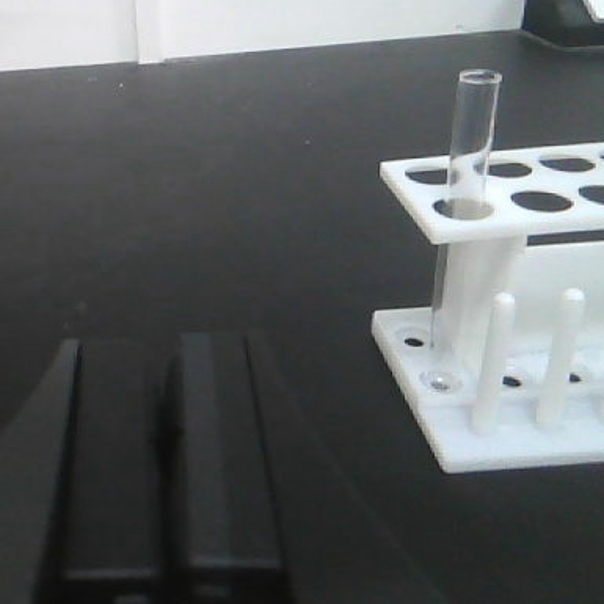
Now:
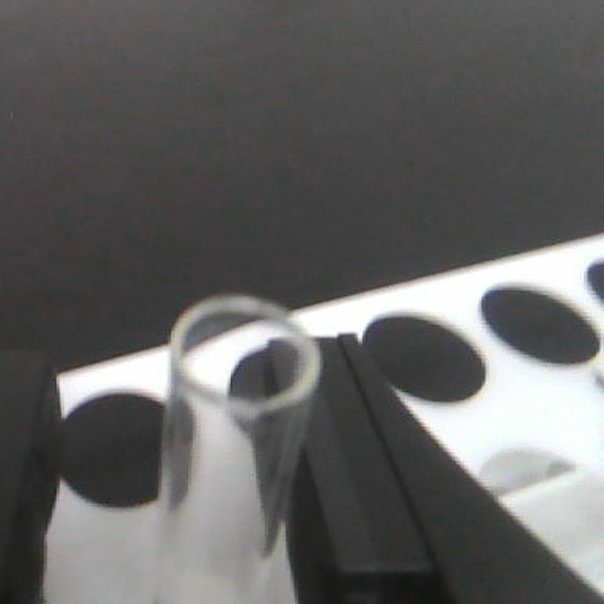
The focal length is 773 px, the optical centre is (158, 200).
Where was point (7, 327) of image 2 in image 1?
[345, 232]
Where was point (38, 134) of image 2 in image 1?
[355, 155]
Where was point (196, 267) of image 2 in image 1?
hidden
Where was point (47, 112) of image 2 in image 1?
[360, 145]
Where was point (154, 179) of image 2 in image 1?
hidden
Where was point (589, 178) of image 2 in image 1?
out of view
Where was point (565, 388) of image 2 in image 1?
out of view
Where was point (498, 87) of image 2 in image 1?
out of view
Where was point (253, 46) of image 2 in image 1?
[506, 116]
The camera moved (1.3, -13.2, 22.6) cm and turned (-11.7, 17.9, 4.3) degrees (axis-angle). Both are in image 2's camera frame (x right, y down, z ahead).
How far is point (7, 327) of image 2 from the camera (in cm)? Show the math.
Match in image 1: (345, 232)
Lens distortion: small
Without the rotation = (345, 232) rotated by (11.7, -17.9, -4.3) degrees = (96, 68)
Disparity in y = 68 − 327 = -259 px
Pixels from centre = 68 − 200 = -132 px
Depth = (focal length × move down − pixels from centre × move ahead) / disparity = (773 × (-13.2) − (-132) × 22.6) / (-259) = (-10203.6 − (-2983.2)) / (-259) = -7220.4 / (-259) = 27.9 cm
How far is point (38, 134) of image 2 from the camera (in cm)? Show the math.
Match in image 1: (355, 155)
Lens distortion: small
Without the rotation = (355, 155) rotated by (11.7, -17.9, -4.3) degrees = (101, -11)
Disparity in y = -11 − 134 = -145 px
Pixels from centre = -11 − 200 = -211 px
Depth = (focal length × move down − pixels from centre × move ahead) / disparity = (773 × (-13.2) − (-211) × 22.6) / (-145) = (-10203.6 − (-4768.6)) / (-145) = -5435 / (-145) = 37.5 cm
